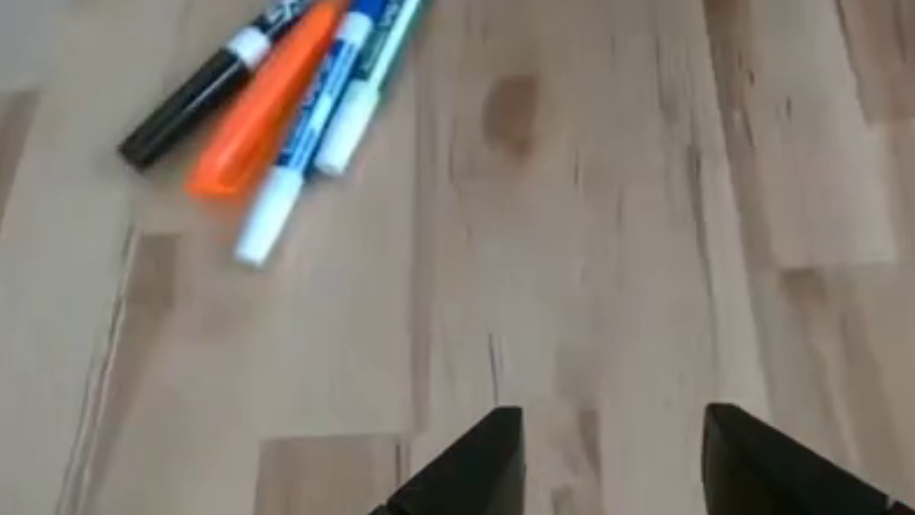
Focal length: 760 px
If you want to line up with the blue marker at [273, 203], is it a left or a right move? left
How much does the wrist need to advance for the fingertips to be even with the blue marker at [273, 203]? roughly 11.7 cm
